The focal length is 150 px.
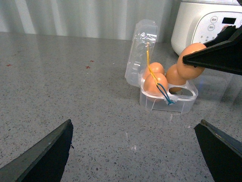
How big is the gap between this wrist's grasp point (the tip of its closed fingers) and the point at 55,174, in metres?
0.05

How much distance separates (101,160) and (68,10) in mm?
689

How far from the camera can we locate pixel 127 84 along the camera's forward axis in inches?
13.54

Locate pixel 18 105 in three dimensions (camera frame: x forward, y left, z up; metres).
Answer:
(0.263, 0.180, -0.021)

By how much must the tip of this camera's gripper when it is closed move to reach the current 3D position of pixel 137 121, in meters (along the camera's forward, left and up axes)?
(0.140, -0.017, -0.024)

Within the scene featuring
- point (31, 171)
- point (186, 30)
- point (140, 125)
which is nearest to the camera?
point (31, 171)

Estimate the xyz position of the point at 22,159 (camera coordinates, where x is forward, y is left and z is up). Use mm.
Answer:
(64, 42, -28)

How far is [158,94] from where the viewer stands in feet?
0.82

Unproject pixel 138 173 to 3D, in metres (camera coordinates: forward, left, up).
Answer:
(0.170, -0.020, -0.091)

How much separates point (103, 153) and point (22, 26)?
0.79 m

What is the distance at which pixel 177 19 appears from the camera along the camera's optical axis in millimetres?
502

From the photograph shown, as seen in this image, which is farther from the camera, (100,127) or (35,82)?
(35,82)

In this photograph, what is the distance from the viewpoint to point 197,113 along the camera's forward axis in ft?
0.88

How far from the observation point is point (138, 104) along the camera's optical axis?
283mm

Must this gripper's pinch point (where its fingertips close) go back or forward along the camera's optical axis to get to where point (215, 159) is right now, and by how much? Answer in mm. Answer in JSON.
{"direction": "back", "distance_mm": 18}

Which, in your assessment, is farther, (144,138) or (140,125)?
(140,125)

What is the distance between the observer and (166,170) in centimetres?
17.5

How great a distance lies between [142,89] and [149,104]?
0.03 m

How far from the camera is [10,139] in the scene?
7.95 inches

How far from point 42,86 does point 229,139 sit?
335mm

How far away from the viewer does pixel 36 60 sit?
17.58 inches

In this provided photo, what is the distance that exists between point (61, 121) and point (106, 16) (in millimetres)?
579

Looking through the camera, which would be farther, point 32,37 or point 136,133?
point 32,37

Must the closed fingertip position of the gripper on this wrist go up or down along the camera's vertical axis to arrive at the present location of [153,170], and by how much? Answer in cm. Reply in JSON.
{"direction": "down", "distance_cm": 6.8}

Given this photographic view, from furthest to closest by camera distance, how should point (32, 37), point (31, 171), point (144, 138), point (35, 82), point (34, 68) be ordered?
point (32, 37)
point (34, 68)
point (35, 82)
point (144, 138)
point (31, 171)

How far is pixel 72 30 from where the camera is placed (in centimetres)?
70.5

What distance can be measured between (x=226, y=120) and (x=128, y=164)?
7.56 inches
